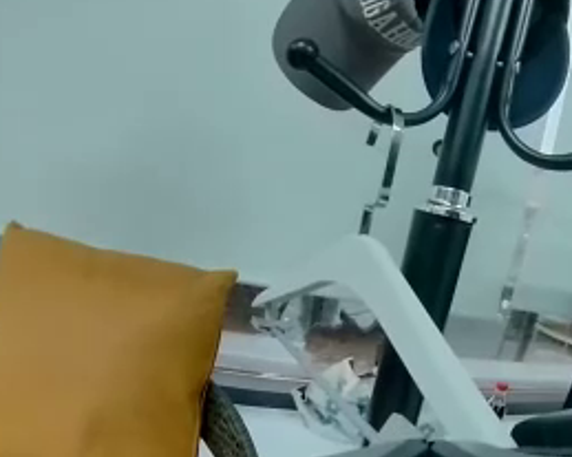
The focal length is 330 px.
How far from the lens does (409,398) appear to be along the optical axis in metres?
0.25

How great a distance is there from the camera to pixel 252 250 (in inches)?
29.11

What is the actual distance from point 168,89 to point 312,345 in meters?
0.79

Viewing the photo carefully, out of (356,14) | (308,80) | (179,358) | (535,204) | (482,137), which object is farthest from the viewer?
(535,204)

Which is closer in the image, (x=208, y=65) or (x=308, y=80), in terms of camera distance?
(x=308, y=80)

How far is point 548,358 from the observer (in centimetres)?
88.6

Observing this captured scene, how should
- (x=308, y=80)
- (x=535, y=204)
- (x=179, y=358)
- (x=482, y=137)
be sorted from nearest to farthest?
(x=482, y=137), (x=308, y=80), (x=179, y=358), (x=535, y=204)

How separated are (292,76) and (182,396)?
16.69 inches

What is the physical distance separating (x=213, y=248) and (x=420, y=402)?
1.889 feet

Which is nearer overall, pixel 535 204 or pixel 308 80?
pixel 308 80

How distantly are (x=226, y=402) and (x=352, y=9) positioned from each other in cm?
52.3

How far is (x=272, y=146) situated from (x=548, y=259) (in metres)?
0.71

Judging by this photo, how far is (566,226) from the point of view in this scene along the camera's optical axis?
2.097 ft

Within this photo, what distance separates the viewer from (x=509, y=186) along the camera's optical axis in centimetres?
66.0

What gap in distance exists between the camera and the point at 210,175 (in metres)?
0.74

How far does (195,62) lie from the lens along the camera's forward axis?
72.6 cm

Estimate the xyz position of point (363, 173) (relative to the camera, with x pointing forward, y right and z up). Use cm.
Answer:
(69.8, 15.6, 11.9)

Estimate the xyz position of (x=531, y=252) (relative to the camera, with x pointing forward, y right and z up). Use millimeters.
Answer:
(661, 586, -45)

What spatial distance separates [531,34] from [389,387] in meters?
0.37

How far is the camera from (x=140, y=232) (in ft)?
2.52

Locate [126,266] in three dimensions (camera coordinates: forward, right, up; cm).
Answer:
(52.6, -24.1, -5.0)

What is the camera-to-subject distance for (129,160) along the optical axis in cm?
75.8

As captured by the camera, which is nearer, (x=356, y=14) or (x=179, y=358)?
(x=356, y=14)
